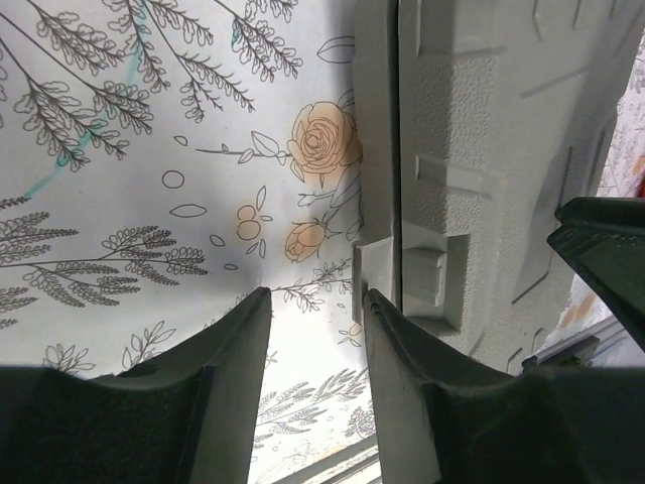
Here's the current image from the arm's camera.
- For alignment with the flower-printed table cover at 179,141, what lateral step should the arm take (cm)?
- 3.8 centimeters left.
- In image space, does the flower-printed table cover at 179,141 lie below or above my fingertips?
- Above.
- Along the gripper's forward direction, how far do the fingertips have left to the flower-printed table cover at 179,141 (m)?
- About 0.015 meters.
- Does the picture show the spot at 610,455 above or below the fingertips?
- Below.
